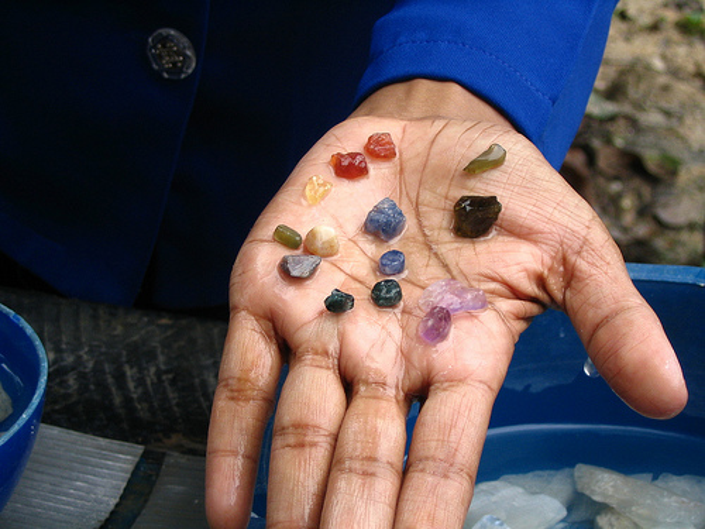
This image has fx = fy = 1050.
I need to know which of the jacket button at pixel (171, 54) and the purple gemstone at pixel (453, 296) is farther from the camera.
jacket button
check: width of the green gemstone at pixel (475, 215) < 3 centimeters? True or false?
true
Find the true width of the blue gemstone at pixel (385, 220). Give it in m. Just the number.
0.012
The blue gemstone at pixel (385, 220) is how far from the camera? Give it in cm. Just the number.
34.4
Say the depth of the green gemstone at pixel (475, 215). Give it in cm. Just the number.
33.4
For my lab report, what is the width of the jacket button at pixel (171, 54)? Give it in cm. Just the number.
2.0
